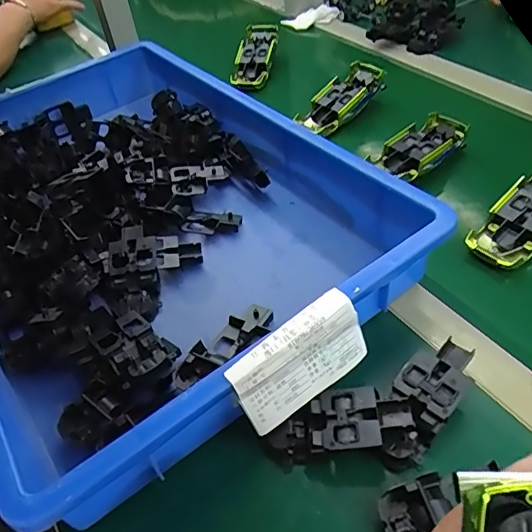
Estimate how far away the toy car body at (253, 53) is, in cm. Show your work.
Edges: (263, 23), (245, 90)
True size ≈ 11.0 cm
Apparent size = √((263 − 245)² + (90 − 23)²) = 69 px
Focal length ≈ 500 px
Depth = focal length × true size ÷ apparent size = 500 × 11.0 ÷ 69 = 79.7 cm
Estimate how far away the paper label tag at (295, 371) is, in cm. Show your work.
Edges: (239, 405), (357, 315)
True size ≈ 10.3 cm
Apparent size = √((357 − 239)² + (405 − 315)²) = 148 px
Depth = focal length × true size ÷ apparent size = 500 × 10.3 ÷ 148 = 34.8 cm
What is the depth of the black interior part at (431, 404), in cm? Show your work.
Edges: (458, 345), (380, 460)
True size ≈ 9.9 cm
Apparent size = √((458 − 380)² + (460 − 345)²) = 139 px
Depth = focal length × true size ÷ apparent size = 500 × 9.9 ÷ 139 = 35.6 cm
